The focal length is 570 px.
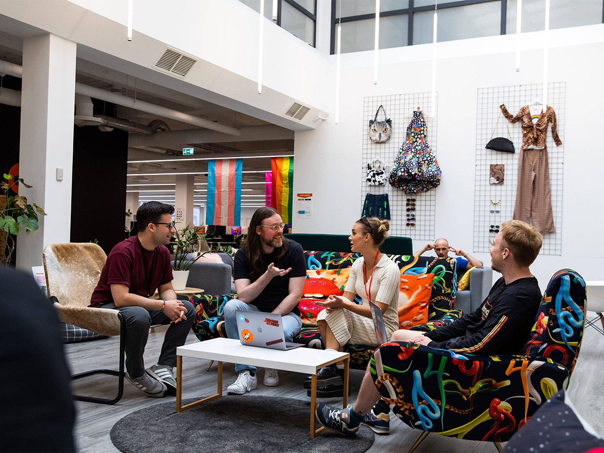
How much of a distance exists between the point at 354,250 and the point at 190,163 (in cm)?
1340

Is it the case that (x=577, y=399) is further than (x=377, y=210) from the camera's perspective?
No

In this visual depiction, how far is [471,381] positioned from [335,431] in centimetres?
84

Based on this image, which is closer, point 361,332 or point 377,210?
point 361,332

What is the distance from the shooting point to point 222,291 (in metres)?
5.49

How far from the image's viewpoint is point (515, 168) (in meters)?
7.50

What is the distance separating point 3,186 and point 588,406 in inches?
187

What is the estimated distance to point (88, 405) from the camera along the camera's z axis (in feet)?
10.2

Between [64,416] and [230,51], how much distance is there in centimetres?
638

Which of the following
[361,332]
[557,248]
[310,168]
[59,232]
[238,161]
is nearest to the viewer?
[361,332]

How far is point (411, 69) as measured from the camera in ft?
26.8

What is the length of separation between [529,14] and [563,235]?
301cm

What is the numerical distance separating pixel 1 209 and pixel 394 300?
355cm

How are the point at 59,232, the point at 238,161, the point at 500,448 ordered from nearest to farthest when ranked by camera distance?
the point at 500,448
the point at 59,232
the point at 238,161

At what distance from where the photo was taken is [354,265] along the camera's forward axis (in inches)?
143

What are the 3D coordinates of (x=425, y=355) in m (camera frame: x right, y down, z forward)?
(0.49, 0.52, 2.30)

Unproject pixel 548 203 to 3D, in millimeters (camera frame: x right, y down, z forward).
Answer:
(3134, -290, 7300)

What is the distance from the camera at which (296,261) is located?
384 centimetres

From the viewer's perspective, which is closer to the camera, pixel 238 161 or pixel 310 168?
pixel 310 168

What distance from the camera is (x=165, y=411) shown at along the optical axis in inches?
120

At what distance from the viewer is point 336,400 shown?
3.38 meters

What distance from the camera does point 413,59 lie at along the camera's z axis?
8.16 m

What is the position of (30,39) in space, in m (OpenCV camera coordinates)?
(-2.44, -1.69, 5.08)
